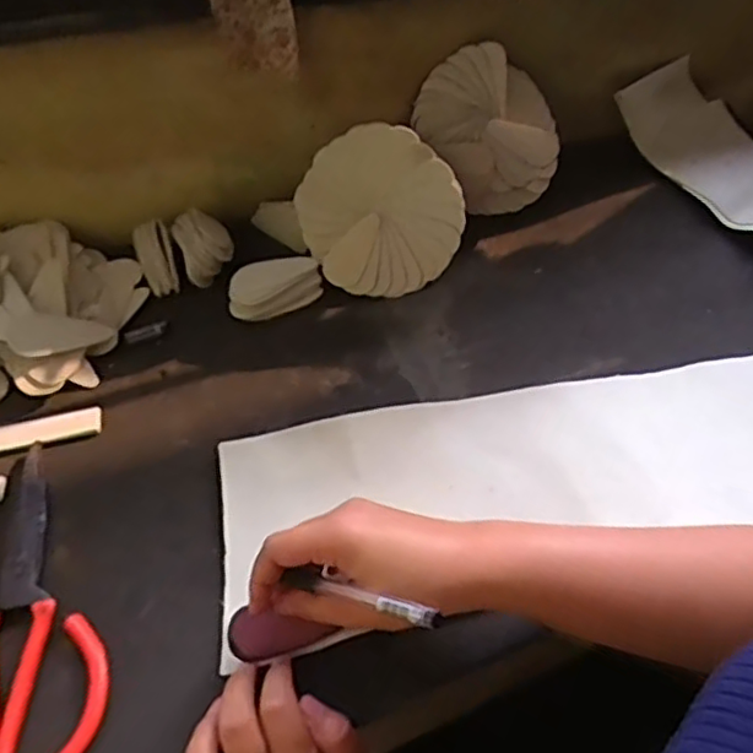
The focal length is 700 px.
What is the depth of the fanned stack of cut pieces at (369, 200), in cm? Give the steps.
Opposite edges: (379, 123), (379, 297)
Real size ≈ 14.3 cm
Apparent size = 297 - 123 = 174 px
Depth = focal length · real size / apparent size = 700 · 14.3 / 174 = 57.5 cm
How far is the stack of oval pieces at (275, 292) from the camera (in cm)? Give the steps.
Opposite edges: (228, 297), (322, 279)
Real size ≈ 7.9 cm
Apparent size = √((322 - 228)² + (297 - 279)²) = 96 px
Depth = focal length · real size / apparent size = 700 · 7.9 / 96 = 57.6 cm
